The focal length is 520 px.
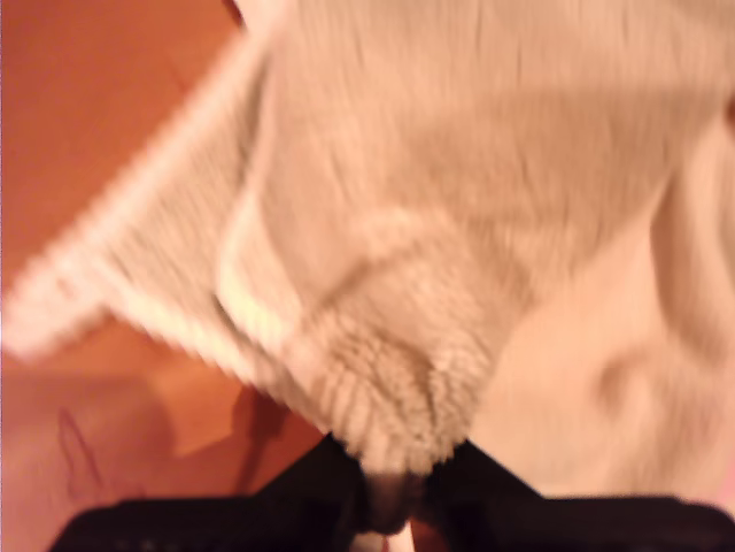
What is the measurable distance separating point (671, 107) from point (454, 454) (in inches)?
6.25

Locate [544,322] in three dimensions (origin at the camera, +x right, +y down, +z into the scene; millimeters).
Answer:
(56, 12, 177)

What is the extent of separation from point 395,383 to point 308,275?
5.8 cm

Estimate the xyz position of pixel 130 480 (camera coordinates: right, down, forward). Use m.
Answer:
(-0.074, 0.058, 0.156)

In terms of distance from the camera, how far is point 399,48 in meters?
0.171

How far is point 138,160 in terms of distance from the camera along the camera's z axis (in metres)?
0.169

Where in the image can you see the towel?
(391, 404)

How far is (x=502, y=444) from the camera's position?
0.169 meters

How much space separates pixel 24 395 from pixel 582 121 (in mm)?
197

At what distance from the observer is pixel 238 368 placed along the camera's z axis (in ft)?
0.532

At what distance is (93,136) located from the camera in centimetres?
16.8

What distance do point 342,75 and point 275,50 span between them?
0.023 meters

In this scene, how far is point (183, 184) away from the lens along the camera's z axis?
163 mm

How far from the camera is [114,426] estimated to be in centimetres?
15.7

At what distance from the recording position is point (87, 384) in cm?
15.7
